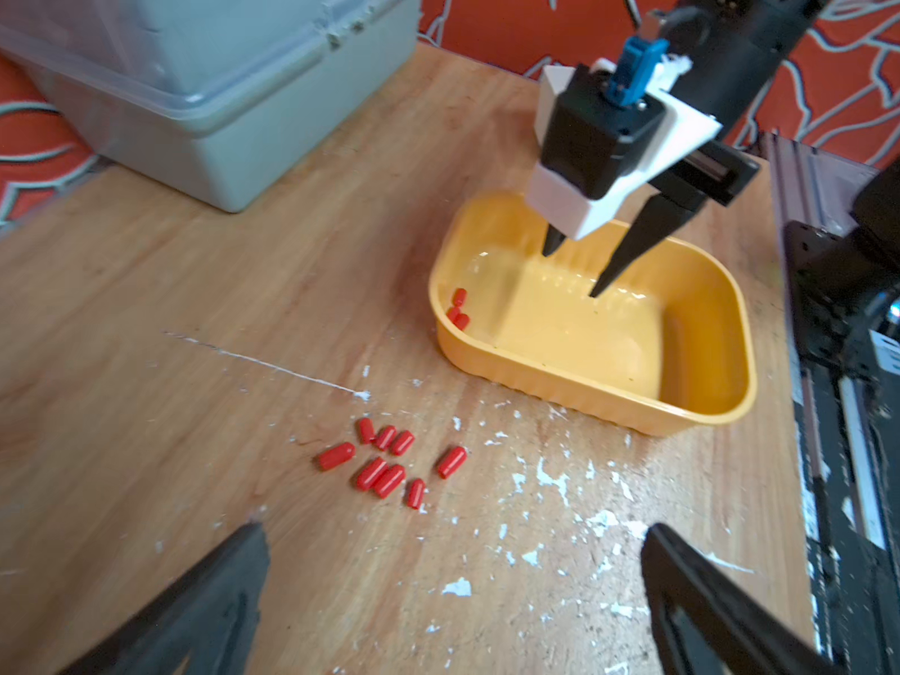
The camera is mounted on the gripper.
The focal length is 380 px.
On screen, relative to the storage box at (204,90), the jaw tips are lower.
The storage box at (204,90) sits 347 mm from the gripper's fingertips.
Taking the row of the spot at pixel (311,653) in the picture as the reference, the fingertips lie above it.
